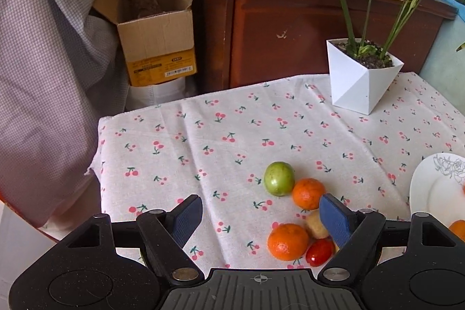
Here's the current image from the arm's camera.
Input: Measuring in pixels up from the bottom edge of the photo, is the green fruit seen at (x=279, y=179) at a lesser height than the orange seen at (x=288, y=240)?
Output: no
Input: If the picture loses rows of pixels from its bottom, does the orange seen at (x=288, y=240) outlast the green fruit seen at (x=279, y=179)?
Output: no
